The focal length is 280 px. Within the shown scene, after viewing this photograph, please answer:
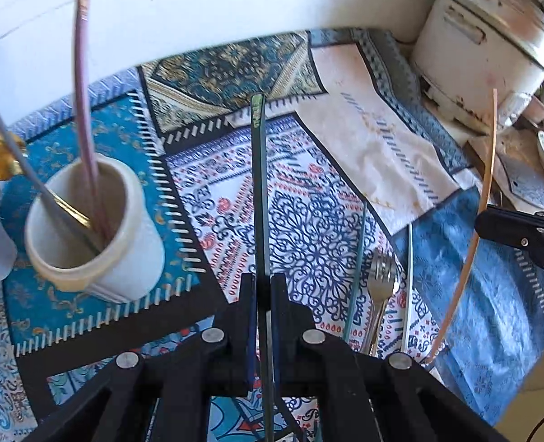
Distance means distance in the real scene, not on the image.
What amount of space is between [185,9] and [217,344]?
329mm

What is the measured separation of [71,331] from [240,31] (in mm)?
390

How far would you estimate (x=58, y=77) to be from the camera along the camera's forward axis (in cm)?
21.5

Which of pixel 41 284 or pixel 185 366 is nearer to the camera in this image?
pixel 185 366

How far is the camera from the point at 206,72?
0.31 meters

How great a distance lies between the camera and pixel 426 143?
1.112ft

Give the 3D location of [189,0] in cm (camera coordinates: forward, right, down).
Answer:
(22.7, -9.1, -24.7)

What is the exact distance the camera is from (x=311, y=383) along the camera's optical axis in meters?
0.07

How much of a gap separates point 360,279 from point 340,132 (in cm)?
18.7

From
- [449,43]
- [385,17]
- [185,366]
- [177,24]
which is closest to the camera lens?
[185,366]

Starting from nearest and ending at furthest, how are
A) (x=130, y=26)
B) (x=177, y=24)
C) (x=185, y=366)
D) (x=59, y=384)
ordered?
(x=185, y=366) < (x=59, y=384) < (x=130, y=26) < (x=177, y=24)

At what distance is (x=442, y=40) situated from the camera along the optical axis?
0.32 m

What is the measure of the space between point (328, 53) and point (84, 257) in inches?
16.44

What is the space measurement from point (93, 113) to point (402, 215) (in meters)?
0.38

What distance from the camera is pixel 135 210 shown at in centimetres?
15.2

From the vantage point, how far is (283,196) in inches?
10.97

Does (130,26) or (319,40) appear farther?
(319,40)

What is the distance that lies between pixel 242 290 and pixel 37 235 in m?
0.15

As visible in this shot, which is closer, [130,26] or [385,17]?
[130,26]

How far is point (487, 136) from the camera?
1.229 ft

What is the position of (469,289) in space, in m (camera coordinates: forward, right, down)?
(0.254, 0.228, 0.081)

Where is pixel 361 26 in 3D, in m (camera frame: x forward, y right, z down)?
(0.367, 0.154, -0.326)

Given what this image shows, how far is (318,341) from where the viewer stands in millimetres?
78
